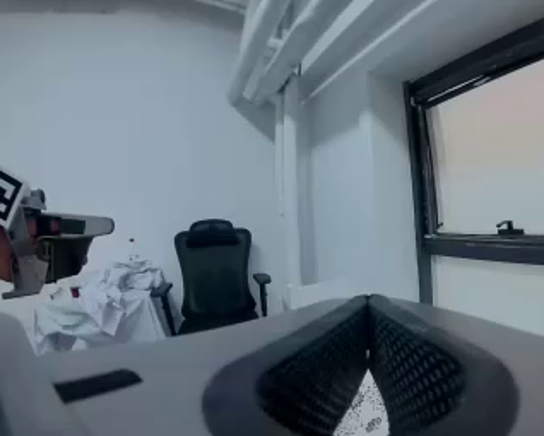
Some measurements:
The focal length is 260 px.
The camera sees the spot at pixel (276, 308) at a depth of 2.03 m.
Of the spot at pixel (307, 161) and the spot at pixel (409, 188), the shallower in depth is the spot at pixel (409, 188).
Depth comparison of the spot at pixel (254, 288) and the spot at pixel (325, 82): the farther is the spot at pixel (254, 288).
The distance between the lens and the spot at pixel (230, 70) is 1.86 m.
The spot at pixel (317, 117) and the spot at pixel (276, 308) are 1.43 m apart.
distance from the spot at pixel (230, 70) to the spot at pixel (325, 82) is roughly 0.82 m
